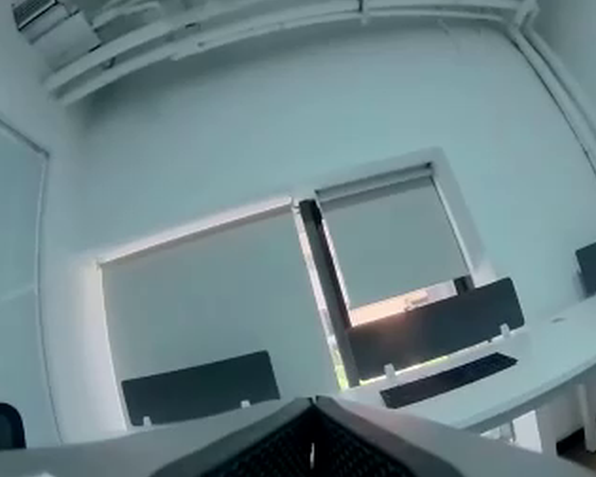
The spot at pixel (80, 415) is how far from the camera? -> Approx. 110.0cm.
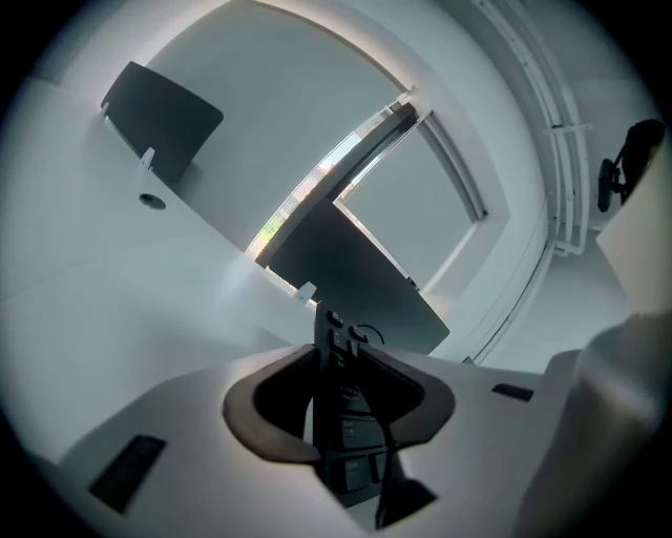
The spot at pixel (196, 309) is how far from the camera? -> Approx. 16.7cm.
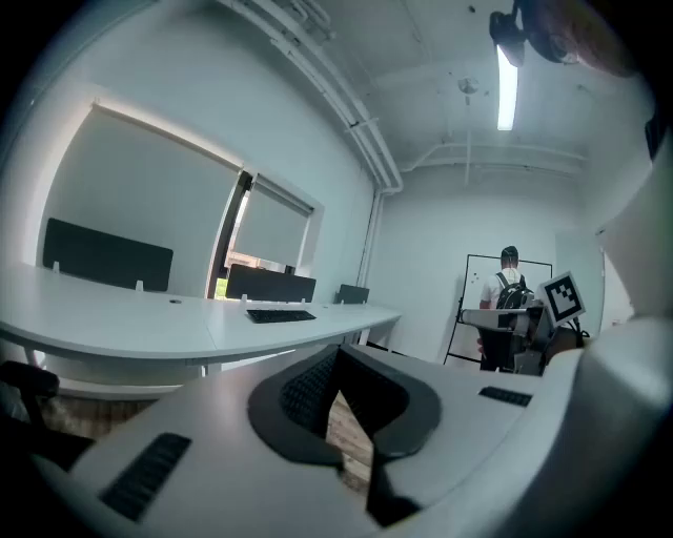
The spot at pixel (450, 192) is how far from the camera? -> Approx. 214.3cm.
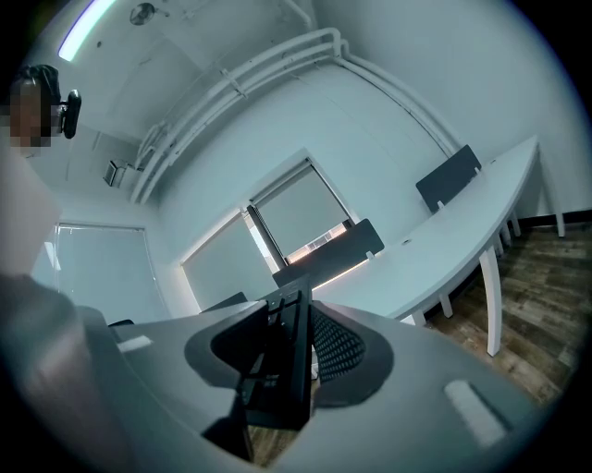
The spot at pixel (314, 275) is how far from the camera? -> Approx. 72.7cm.
